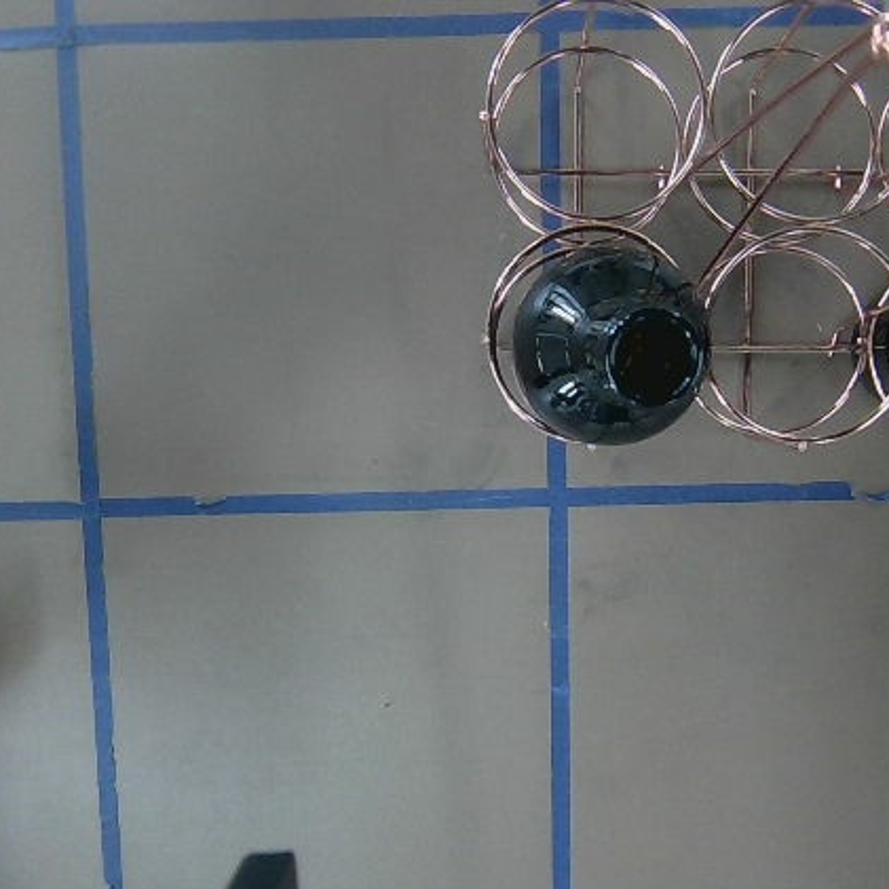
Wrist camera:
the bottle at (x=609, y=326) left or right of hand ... Right
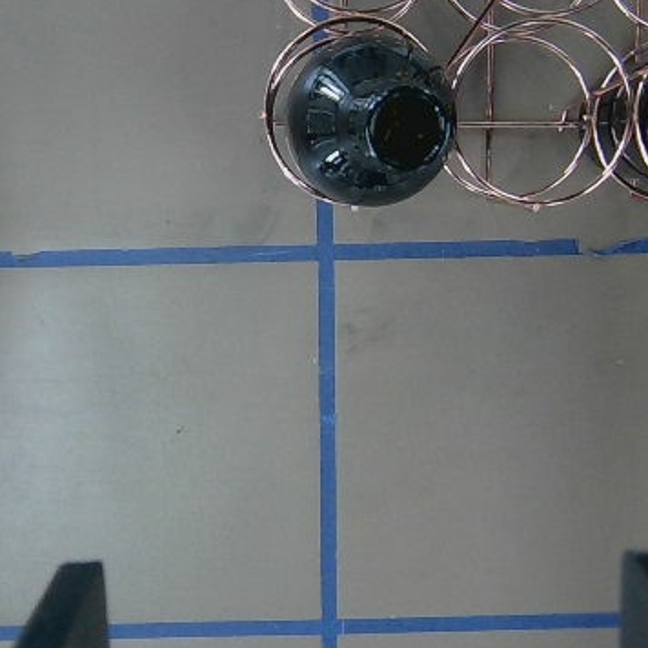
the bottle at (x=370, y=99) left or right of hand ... Right
